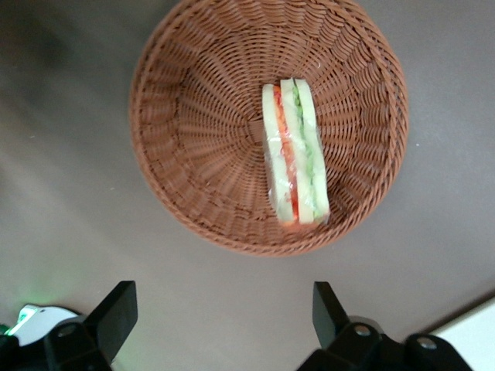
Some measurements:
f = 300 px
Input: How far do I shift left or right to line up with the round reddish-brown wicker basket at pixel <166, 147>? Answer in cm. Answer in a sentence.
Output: Measured sideways from the fingers, the position of the round reddish-brown wicker basket at pixel <166, 147> is 8.9 centimeters left.
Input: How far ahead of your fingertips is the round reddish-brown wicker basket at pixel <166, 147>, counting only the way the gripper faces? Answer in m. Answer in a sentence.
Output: The axial distance from the jaws to the round reddish-brown wicker basket at pixel <166, 147> is 0.221 meters.
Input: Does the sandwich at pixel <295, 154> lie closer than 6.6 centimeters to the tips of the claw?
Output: nope
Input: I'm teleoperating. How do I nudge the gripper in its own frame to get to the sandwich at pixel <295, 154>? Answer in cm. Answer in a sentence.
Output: In the end effector's own frame, reaching the sandwich at pixel <295, 154> takes a move of 5.4 centimeters right, 6.4 centimeters up and 12.3 centimeters forward.
